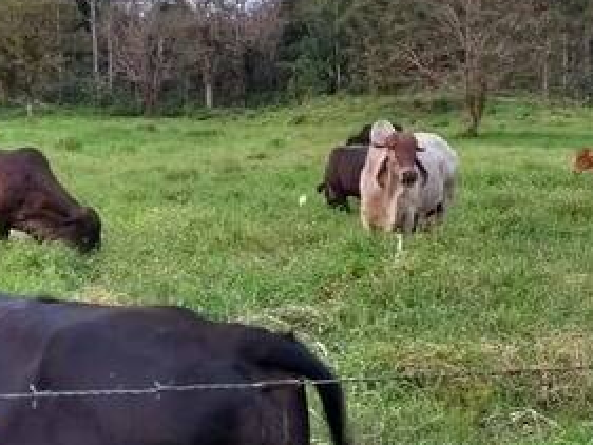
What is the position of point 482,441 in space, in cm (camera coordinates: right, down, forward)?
(80, 94, 528)

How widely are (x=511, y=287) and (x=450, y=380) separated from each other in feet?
8.55

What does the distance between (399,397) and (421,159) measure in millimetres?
6990

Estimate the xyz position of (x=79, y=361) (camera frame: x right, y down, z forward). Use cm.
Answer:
(-50, 32, 285)

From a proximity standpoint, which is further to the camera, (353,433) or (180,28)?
(180,28)

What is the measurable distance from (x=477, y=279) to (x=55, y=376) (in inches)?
240

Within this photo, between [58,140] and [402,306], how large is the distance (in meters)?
22.2

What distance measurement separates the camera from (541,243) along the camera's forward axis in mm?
10847

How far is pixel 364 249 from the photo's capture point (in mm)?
10249

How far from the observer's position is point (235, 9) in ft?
167

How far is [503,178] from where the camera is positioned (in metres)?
17.2

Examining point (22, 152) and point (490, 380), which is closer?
point (490, 380)

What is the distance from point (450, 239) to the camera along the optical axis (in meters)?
11.3

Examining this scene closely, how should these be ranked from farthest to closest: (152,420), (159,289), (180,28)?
(180,28), (159,289), (152,420)

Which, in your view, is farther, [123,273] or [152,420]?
[123,273]

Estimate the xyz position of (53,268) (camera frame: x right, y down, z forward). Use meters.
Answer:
(-1.90, 0.36, 9.69)

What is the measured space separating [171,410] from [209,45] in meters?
46.9

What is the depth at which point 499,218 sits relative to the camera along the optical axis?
41.2ft

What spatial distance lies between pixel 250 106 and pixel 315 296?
3972 centimetres

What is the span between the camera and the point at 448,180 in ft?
44.2

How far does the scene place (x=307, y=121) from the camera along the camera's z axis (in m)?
36.2

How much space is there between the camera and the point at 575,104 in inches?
1592

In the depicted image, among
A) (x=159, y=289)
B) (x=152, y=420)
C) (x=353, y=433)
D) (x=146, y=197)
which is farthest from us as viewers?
(x=146, y=197)
